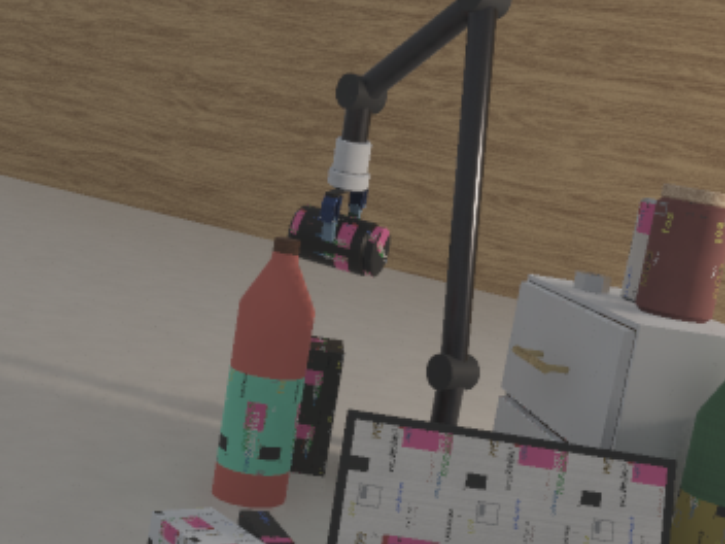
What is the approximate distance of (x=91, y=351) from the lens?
204.4 cm

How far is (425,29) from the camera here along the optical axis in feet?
5.516

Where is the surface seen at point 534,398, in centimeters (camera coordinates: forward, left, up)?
(136.1, -20.4, -15.1)

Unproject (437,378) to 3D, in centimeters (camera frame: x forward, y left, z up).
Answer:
(162.9, -10.6, -15.0)

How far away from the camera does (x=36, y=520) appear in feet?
3.946

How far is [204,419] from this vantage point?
1710mm

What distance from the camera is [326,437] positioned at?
4.946 ft

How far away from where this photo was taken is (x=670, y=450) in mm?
1163

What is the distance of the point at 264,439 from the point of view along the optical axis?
1.338 metres

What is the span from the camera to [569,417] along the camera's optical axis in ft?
4.096
